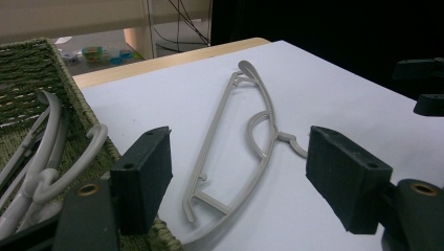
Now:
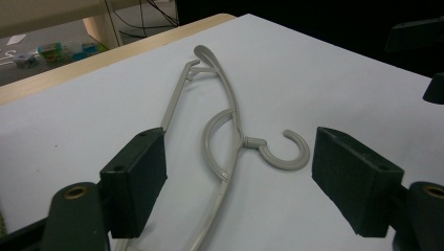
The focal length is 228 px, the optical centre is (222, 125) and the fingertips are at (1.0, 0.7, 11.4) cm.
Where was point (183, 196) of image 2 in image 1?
[232, 166]
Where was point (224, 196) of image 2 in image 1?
[264, 169]
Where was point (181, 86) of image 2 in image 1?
[229, 89]
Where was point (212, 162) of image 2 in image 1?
[254, 145]
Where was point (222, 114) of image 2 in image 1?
[261, 114]
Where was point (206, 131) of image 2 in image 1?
[249, 124]
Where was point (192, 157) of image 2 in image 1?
[237, 141]
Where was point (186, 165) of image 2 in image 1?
[234, 146]
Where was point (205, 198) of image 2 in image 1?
[249, 169]
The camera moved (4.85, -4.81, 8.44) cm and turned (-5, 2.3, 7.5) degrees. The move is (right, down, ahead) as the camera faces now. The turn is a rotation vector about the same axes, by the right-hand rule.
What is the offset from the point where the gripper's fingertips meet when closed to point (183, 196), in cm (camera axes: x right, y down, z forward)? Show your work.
In image 1: (232, 166)
Lens distortion: small
Without the rotation = (232, 166) rotated by (5, -2.3, -7.5) degrees = (227, 145)
Shift in y = 145 − 196 = -51 px
Pixels from centre = 145 − 125 = 20 px
Depth = (focal length × move down − pixels from centre × move ahead) / shift = (228 × (-4.81) − 20 × 8.44) / (-51) = (-1096.68 − 168.8) / (-51) = -1265.48 / (-51) = 24.8 cm
Right of the camera = (x − centre x) × depth / focal length = (183 − 222) × 24.8 / 228 = -4.2 cm
Down from the camera = (y − centre y) × depth / focal length = (196 − 125) × 24.8 / 228 = 7.7 cm
From the fingertips = (right, down, depth) − fingertips = (-4.2, 7.7, 24.8) − (1.0, 0.7, 11.4) = (-5.2, 7.0, 13.4) cm
Would closing now pinch that exact spot? no
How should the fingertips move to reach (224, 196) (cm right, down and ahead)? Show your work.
In image 1: (264, 169)
Lens distortion: small
Without the rotation = (264, 169) rotated by (5, -2.3, -7.5) degrees = (258, 143)
Shift in y = 143 − 196 = -53 px
Pixels from centre = 143 − 125 = 18 px
Depth = (focal length × move down − pixels from centre × move ahead) / shift = (228 × (-4.81) − 18 × 8.44) / (-53) = (-1096.68 − 151.92) / (-53) = -1248.6 / (-53) = 23.6 cm
Right of the camera = (x − centre x) × depth / focal length = (224 − 222) × 23.6 / 228 = 0.2 cm
Down from the camera = (y − centre y) × depth / focal length = (196 − 125) × 23.6 / 228 = 7.3 cm
From the fingertips = (right, down, depth) − fingertips = (0.2, 7.3, 23.6) − (1.0, 0.7, 11.4) = (-0.8, 6.6, 12.2) cm
Would closing now pinch that exact spot? no
